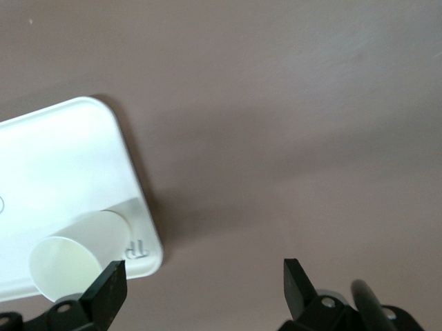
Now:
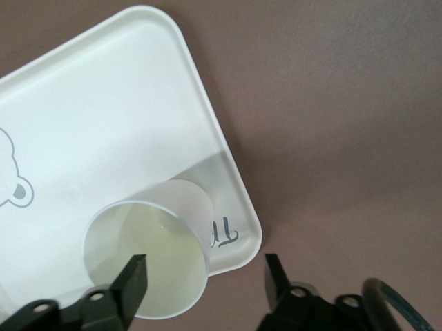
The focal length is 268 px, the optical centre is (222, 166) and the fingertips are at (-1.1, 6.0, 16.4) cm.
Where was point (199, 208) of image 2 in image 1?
[115, 236]
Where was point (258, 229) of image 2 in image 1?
[159, 252]
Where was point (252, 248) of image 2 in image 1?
[154, 264]
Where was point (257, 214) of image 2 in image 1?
[162, 241]
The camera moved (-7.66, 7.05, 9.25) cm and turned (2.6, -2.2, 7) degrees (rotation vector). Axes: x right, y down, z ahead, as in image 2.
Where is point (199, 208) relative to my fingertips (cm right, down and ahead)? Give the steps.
Match in image 1: (115, 236)
Lens distortion: small
With the camera's turn undone = (115, 236) rotated by (-2.6, 2.2, -7) degrees = (135, 260)
Parallax in x = 135 - 199 = -64 px
Pixels from centre = 135 - 222 = -87 px
Depth = (focal length * move right - pixels from centre * move ahead) / parallax = (268 * (-7.66) - (-87) * 9.25) / (-64) = (-2052.88 - (-804.75)) / (-64) = -1248.13 / (-64) = 19.5 cm
Right of the camera = (x - centre x) * depth / focal length = (199 - 222) * 19.5 / 268 = -1.7 cm
Down from the camera = (y - centre y) * depth / focal length = (208 - 166) * 19.5 / 268 = 3.1 cm
From the fingertips = (right, down, depth) - fingertips = (-1.7, 3.1, 19.5) - (-1.1, 6.0, 16.4) = (-0.6, -2.9, 3.1) cm
Would closing now pinch that exact spot? no
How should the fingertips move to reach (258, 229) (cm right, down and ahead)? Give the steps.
Match in image 1: (159, 252)
Lens distortion: small
With the camera's turn undone = (159, 252) rotated by (-2.6, 2.2, -7) degrees = (181, 271)
Parallax in x = 181 - 258 = -77 px
Pixels from centre = 181 - 222 = -41 px
Depth = (focal length * move right - pixels from centre * move ahead) / parallax = (268 * (-7.66) - (-41) * 9.25) / (-77) = (-2052.88 - (-379.25)) / (-77) = -1673.63 / (-77) = 21.7 cm
Right of the camera = (x - centre x) * depth / focal length = (258 - 222) * 21.7 / 268 = 2.9 cm
Down from the camera = (y - centre y) * depth / focal length = (229 - 166) * 21.7 / 268 = 5.1 cm
From the fingertips = (right, down, depth) - fingertips = (2.9, 5.1, 21.7) - (-1.1, 6.0, 16.4) = (4.0, -0.9, 5.3) cm
Would closing now pinch that exact spot? no
